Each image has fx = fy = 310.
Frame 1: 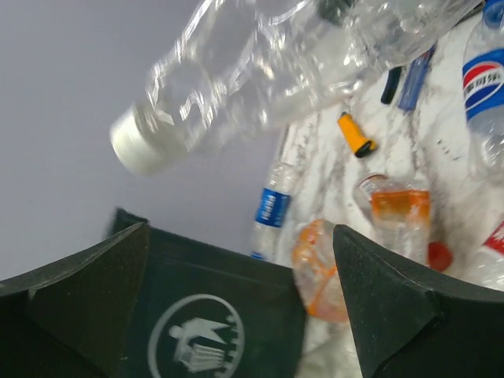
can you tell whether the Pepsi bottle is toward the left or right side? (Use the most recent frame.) Right.
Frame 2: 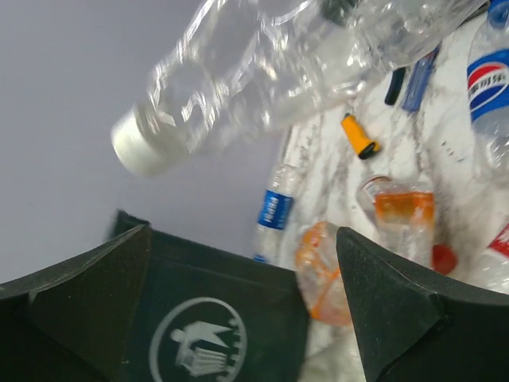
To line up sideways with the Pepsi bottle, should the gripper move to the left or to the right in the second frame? Right.
